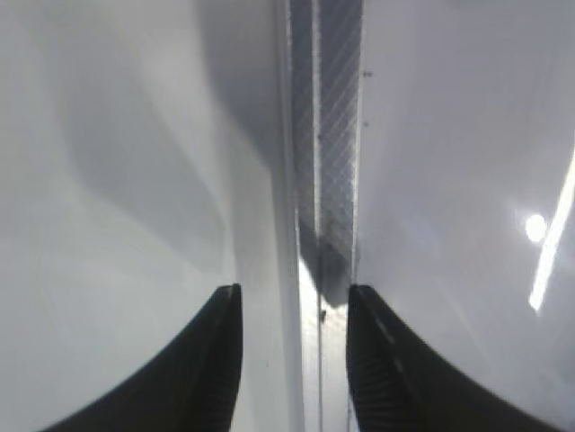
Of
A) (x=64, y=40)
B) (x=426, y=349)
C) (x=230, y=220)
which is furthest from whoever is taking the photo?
(x=230, y=220)

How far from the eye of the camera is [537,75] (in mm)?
142

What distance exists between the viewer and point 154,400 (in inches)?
2.69

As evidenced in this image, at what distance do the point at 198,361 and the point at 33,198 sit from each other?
0.295 feet

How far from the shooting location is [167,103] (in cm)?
12.9

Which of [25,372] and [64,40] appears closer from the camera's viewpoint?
[64,40]

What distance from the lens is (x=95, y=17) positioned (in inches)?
4.51

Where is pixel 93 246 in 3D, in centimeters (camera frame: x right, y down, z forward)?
(-6.5, 1.5, 15.0)

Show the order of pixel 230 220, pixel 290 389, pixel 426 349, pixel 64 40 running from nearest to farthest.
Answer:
pixel 426 349, pixel 64 40, pixel 230 220, pixel 290 389

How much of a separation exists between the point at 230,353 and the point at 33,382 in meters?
0.127

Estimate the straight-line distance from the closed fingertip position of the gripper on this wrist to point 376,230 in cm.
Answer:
5.7

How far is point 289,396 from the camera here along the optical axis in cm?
20.8

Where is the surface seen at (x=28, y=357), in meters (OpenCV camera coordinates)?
(-0.100, 0.060, 0.171)

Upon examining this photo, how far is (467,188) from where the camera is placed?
16.0cm

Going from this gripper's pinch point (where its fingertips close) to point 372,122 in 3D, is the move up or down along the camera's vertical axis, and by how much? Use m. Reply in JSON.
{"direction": "up", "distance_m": 0.060}

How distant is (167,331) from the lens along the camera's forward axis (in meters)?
0.176

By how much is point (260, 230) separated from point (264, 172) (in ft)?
0.076

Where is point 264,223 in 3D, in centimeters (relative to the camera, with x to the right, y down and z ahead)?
(-0.8, 0.8, 15.5)

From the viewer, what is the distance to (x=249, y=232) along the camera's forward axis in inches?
6.15

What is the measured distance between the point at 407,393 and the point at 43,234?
0.409 feet

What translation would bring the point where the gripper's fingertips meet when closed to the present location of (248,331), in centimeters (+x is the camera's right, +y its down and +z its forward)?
(-1.9, 1.8, 6.2)

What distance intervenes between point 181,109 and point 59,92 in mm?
33

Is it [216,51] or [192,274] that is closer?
[216,51]

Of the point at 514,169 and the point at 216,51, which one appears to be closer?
the point at 216,51

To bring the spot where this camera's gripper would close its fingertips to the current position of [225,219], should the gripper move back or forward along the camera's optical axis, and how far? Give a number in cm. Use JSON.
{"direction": "forward", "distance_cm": 3.3}

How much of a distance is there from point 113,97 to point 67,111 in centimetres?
1.3

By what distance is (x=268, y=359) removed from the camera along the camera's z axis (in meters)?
0.192
